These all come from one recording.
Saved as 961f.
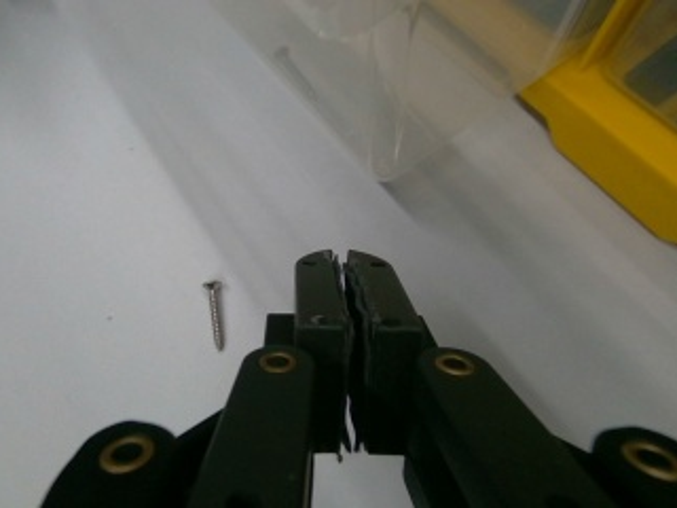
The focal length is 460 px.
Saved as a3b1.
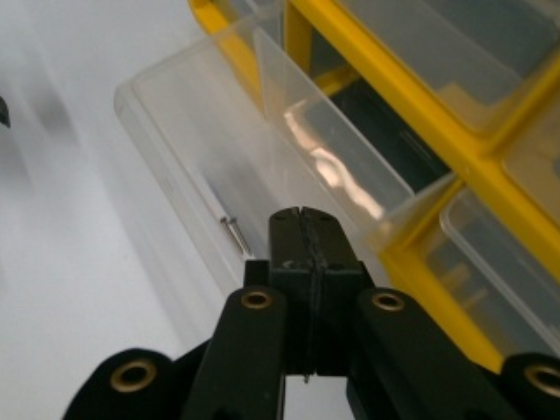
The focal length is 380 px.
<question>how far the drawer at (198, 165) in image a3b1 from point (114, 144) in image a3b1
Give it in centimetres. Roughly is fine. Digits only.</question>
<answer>7</answer>
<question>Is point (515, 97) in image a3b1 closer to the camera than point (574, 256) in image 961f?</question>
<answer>Yes.</answer>
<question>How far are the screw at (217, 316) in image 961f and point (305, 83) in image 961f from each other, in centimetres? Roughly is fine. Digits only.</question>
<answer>11</answer>
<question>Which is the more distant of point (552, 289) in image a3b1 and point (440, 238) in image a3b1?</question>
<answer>point (440, 238) in image a3b1</answer>
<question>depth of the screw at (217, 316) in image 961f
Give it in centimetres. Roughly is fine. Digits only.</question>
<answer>16</answer>
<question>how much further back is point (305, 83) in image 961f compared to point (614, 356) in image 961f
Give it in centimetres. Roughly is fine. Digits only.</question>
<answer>4</answer>
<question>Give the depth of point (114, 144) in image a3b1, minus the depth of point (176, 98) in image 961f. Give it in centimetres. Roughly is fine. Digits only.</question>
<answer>8</answer>
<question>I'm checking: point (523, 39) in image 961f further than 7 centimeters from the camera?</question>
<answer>Yes.</answer>
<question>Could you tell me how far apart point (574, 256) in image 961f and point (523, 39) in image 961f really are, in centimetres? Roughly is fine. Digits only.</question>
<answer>7</answer>
